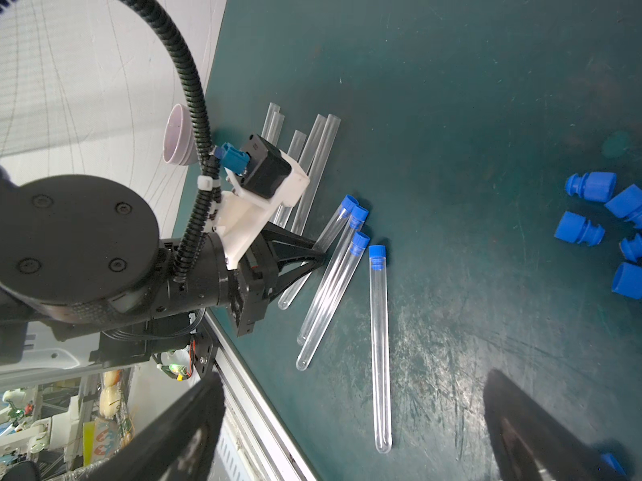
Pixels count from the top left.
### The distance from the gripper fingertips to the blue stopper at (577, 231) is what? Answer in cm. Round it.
15

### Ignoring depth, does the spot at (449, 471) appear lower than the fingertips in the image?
yep

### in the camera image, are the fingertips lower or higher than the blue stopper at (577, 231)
lower

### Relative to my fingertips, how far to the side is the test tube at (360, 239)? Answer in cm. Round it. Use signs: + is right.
+1

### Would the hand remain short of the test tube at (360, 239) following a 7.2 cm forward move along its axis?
yep

